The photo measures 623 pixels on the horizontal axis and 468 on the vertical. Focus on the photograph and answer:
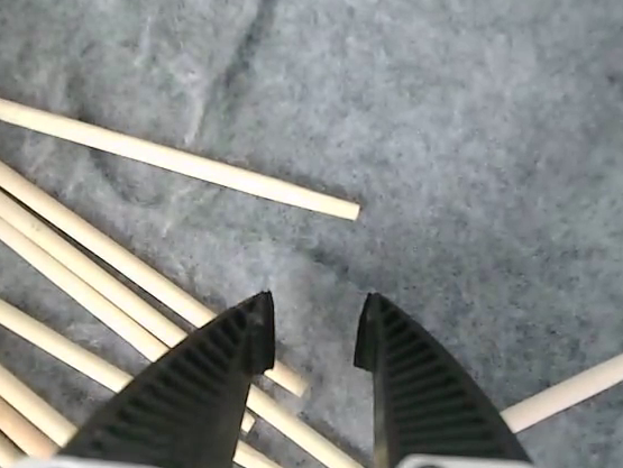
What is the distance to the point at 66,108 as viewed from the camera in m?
0.147

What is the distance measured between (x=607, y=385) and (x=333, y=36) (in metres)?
0.119

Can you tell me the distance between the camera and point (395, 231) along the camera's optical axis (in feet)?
0.466

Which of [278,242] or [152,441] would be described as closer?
[152,441]

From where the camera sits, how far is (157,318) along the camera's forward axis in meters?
0.142

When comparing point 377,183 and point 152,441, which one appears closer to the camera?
point 152,441

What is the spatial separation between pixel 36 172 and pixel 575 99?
0.499ft

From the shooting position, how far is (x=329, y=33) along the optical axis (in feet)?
0.463

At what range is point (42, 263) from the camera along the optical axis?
145 millimetres

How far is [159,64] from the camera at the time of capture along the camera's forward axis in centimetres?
14.5

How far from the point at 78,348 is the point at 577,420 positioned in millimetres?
139

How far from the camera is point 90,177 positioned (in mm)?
147

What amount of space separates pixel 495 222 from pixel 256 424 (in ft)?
0.285

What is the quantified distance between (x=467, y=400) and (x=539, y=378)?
0.057 metres

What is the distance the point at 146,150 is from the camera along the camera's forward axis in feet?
0.465

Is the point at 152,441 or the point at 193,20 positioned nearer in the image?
the point at 152,441

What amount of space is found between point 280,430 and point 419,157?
0.085 metres

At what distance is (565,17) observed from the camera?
0.448ft

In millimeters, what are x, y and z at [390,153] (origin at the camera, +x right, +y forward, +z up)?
(22, 141, 22)

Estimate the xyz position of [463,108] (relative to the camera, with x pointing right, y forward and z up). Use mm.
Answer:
(41, 139, 34)

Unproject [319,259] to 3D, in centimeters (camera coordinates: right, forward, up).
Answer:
(0.2, 14.4, -0.7)
